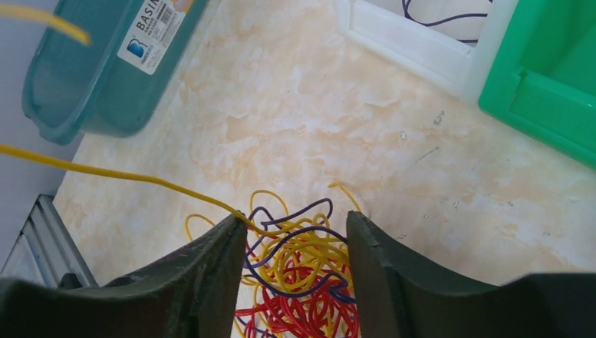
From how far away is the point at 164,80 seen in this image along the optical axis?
416 mm

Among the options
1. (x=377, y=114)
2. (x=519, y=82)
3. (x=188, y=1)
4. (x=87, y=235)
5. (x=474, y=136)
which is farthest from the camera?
(x=87, y=235)

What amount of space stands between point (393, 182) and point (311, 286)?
0.285ft

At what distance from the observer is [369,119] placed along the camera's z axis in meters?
0.246

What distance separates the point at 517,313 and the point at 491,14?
156mm

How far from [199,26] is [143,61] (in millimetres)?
84

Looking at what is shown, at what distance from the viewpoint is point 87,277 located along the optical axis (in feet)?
1.364

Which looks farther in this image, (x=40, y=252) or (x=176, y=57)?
(x=40, y=252)

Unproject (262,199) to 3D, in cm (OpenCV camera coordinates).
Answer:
(-3.0, 2.6, 28.5)

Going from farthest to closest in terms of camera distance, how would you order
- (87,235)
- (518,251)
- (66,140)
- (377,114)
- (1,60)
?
(1,60)
(87,235)
(66,140)
(377,114)
(518,251)

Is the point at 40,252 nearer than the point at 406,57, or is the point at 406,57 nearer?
the point at 406,57

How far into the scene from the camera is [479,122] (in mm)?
200

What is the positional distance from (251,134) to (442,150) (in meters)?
0.173

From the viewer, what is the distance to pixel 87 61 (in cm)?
51.7

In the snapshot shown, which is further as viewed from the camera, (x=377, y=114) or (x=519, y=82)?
(x=377, y=114)

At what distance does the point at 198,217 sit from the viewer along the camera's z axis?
32.6 cm

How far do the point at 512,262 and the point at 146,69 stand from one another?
397mm

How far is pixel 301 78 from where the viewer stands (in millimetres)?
295

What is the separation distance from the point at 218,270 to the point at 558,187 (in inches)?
7.01

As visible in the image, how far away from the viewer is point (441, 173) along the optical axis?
8.11 inches

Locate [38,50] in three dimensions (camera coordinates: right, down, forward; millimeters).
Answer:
(-379, -173, 491)

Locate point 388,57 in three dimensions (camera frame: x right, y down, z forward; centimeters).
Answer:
(6.0, -7.4, 21.7)

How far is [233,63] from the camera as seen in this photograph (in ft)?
1.173
